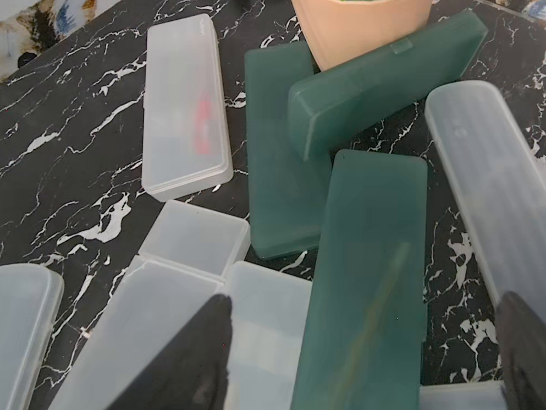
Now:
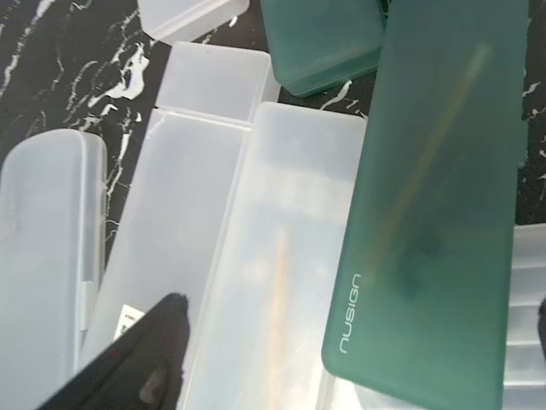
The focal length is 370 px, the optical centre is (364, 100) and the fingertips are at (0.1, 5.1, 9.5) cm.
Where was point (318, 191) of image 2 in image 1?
[271, 346]
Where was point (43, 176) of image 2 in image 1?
out of view
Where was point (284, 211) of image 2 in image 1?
[240, 362]
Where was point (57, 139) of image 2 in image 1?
[19, 273]
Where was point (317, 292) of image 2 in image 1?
out of view
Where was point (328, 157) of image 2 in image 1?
[282, 314]
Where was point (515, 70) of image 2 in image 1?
[421, 257]
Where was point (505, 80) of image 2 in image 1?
[418, 268]
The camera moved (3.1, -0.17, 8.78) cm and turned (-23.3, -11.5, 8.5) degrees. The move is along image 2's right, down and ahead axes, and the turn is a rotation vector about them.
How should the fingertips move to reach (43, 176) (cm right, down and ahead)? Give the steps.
Same point in image 1: out of view, so can't triangulate
Depth by eye: about 24.2 cm
Right of the camera: about -21.0 cm
Down from the camera: about 4.6 cm
From the fingertips = (right, down, depth) - fingertips = (-21.0, 4.6, 24.2) - (0.1, 5.1, 9.5) = (-21.1, -0.5, 14.7) cm
Would closing now pinch that exact spot? no
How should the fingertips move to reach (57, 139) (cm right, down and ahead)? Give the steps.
Same point in image 1: (19, 273)
Lens distortion: small
Corrected for the turn = (19, 273) rotated by (23.3, 11.5, -8.5) degrees = (175, 133)
Parallax in x = 175 - 57 = 118 px
Pixels from centre = 175 - 364 = -189 px
Depth = (focal length * move right - pixels from centre * move ahead) / parallax = (370 * 3.1 - (-189) * 8.78) / 118 = (1147 - (-1659.42)) / 118 = 2806.42 / 118 = 23.8 cm
Right of the camera: about -19.8 cm
Down from the camera: about 2.3 cm
From the fingertips = (right, down, depth) - fingertips = (-19.8, 2.3, 23.8) - (0.1, 5.1, 9.5) = (-19.9, -2.8, 14.3) cm
Would closing now pinch that exact spot? no
